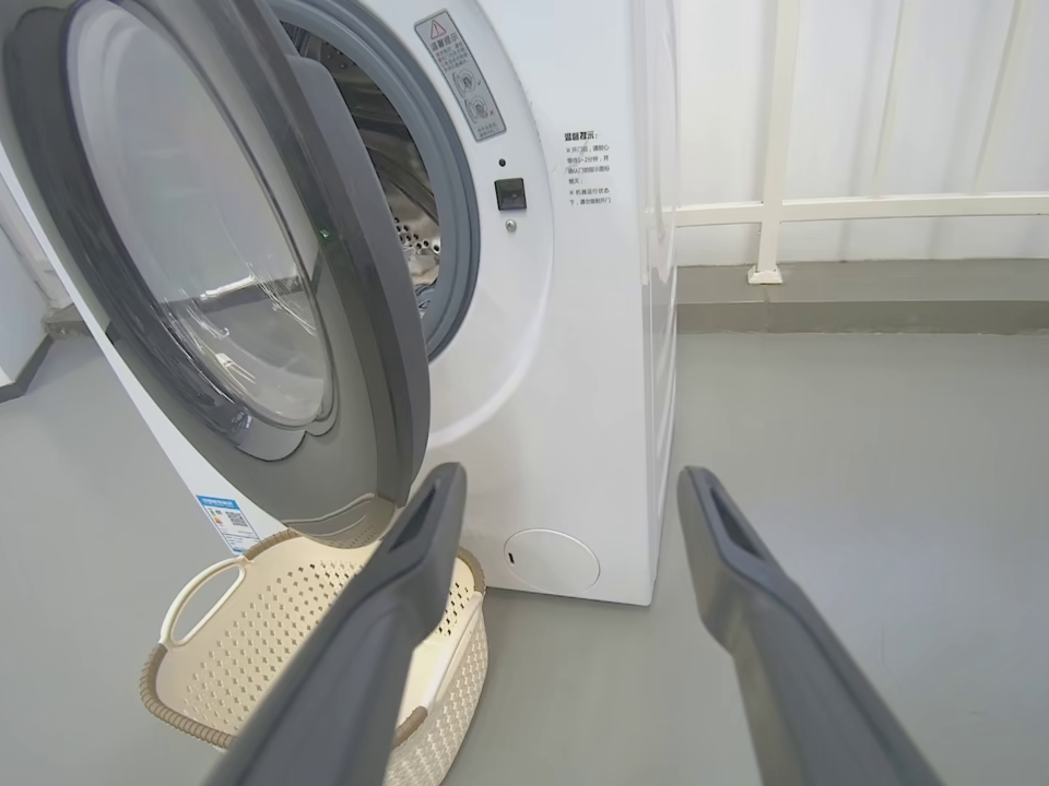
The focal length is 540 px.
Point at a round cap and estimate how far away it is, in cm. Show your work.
Position in the image: (552, 560)
Opposite edges: (506, 556), (599, 567)
Span in the image = sqrt((599 - 506)^2 + (567 - 556)^2) = 94 px
Physical span ≈ 10.0 cm
Depth = focal length * physical span / span in the image = 540 * 10.0 / 94 = 57.4 cm
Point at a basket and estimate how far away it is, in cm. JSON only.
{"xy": [293, 610], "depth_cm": 59.2}
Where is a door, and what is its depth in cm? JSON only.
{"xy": [370, 326], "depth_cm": 24.1}
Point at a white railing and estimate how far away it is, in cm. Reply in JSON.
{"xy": [947, 204], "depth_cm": 101.3}
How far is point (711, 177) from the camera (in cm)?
107.4
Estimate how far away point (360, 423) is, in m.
0.289
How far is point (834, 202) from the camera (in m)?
1.052
